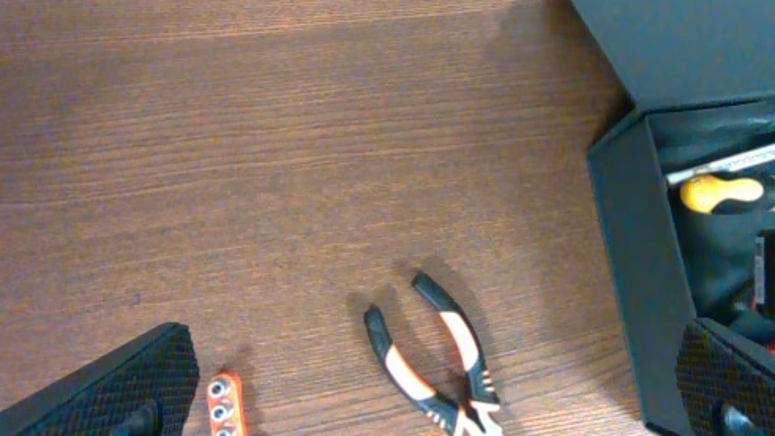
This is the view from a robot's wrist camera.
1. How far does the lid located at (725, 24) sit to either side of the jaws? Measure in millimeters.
Right 191 millimeters
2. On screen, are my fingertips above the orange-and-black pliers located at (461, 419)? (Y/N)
Y
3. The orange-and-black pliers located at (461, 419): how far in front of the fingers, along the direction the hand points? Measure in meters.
0.131 meters
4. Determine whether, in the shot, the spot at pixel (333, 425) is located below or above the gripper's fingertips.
Below
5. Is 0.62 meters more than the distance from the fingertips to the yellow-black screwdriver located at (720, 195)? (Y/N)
Y
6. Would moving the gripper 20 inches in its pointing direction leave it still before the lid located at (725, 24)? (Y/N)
N
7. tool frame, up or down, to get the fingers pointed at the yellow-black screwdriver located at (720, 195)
Down
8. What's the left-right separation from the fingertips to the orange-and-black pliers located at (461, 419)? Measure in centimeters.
Right 1.3 centimeters
